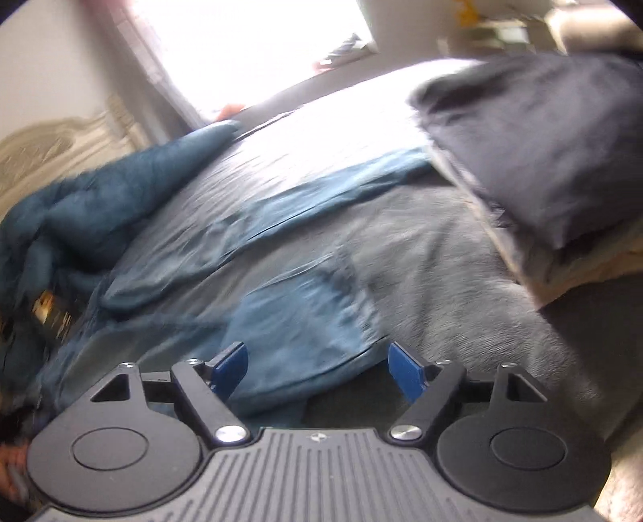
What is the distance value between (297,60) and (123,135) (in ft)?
5.437

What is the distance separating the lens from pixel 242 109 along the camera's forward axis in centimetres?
207.9

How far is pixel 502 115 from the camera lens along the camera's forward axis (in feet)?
0.549

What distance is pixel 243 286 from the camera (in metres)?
0.352

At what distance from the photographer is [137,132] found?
5.145ft

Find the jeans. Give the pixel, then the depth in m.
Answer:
(306,321), 0.250 m

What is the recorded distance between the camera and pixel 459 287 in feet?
0.687

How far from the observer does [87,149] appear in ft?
3.944

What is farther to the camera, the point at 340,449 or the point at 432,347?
the point at 432,347

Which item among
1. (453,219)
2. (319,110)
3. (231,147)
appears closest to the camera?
(453,219)

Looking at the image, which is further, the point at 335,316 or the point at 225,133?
the point at 225,133

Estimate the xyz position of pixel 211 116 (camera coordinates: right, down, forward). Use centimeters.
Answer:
(-89.8, -133.2, 209.2)

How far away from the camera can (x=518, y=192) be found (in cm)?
12.8

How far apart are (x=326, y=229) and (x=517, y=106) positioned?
0.812ft

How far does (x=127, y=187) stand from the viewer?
0.875 meters

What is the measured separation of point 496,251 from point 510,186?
0.094 metres

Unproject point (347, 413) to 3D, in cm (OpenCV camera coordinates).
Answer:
(1.8, 9.0, 18.4)

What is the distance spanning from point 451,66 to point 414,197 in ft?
3.470
